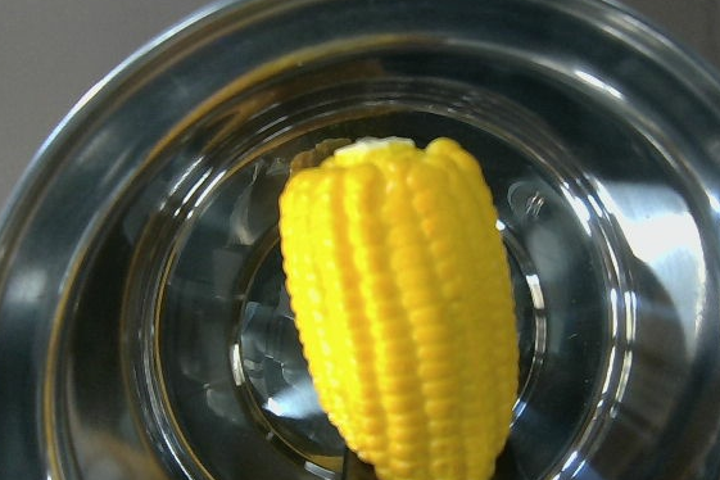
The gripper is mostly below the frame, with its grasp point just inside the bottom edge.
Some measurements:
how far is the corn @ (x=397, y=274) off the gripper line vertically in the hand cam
2.3 inches up
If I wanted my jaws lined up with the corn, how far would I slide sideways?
0.3 inches to the left
